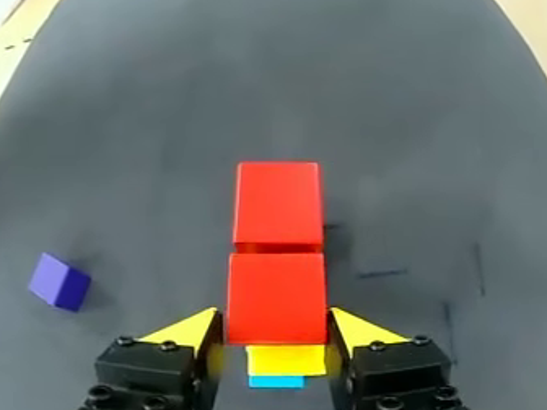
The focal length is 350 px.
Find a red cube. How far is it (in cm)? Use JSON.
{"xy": [277, 290], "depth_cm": 9.7}
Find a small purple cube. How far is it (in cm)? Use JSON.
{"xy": [64, 285], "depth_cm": 18.9}
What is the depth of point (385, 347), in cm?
8.1
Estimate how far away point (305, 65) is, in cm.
31.0
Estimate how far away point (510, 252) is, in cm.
22.3
